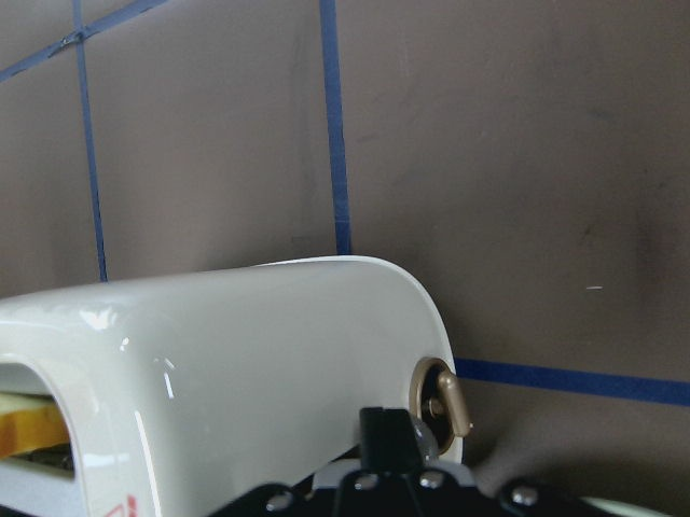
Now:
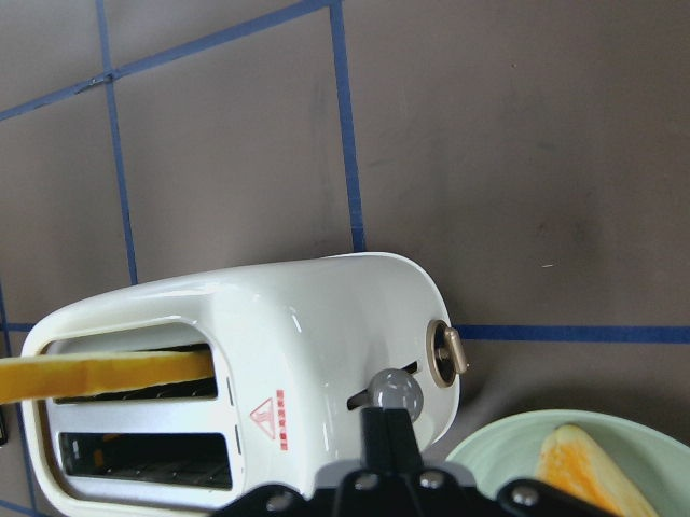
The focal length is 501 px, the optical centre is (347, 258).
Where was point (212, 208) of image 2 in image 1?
[181, 191]
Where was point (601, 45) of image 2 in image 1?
out of view
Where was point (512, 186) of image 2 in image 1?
[548, 172]
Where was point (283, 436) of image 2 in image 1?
out of view
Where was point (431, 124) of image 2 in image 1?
[440, 84]
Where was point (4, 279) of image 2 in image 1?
out of view
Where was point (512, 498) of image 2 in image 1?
on the gripper
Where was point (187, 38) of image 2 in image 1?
out of view
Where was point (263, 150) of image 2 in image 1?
[236, 120]
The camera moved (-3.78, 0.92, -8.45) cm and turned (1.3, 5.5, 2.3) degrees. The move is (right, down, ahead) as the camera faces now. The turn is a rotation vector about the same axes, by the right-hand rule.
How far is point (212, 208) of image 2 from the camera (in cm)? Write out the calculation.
Same point in image 1: (181, 191)
Lens distortion: small
With the camera's turn undone = (181, 191) rotated by (-1.3, -5.5, -2.3) degrees = (124, 208)
Disparity in x = 124 - 212 = -88 px
Pixels from centre = 124 - 347 = -223 px
Depth = (focal length * move right - pixels from centre * move ahead) / disparity = (501 * (-3.78) - (-223) * (-8.45)) / (-88) = (-1893.78 - 1884.35) / (-88) = -3778.13 / (-88) = 42.9 cm
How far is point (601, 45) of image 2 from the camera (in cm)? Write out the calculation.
Same point in image 1: out of view, so can't triangulate
Estimated depth ≈ 27.9 cm
